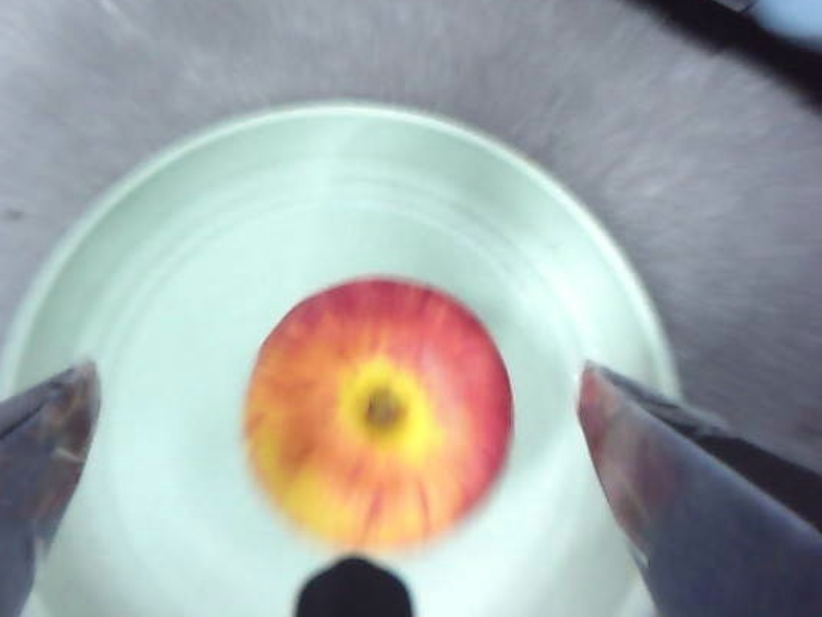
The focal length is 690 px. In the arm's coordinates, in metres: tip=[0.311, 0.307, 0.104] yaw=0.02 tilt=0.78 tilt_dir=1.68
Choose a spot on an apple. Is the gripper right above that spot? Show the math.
Apple: at (378, 410)
Spot straight below the gripper: (351, 403)
Error right in the image ≈ 0.006 m
Error up in the image ≈ -0.001 m
Image right, in the arm's axes = (cos(yaw), sin(yaw)) = (cos(0.02), sin(0.02)) = (1.000, 0.020)
Image up, in the arm's axes = (-sin(yaw), cos(yaw)) = (-0.020, 1.000)
Move = error right × image right + error up × image up = 0.006 × (1.000, 0.020) + (-0.001) × (-0.020, 1.000) = (0.006, -0.001) m
New position = tip + move = (0.311, 0.307) + (0.006, -0.001) = (0.317, 0.306) m
Length of the move = √(0.006² + (-0.001)²) = 0.006 m
Lined up (within 0.02 m)? 0.006 < 0.02, so yes
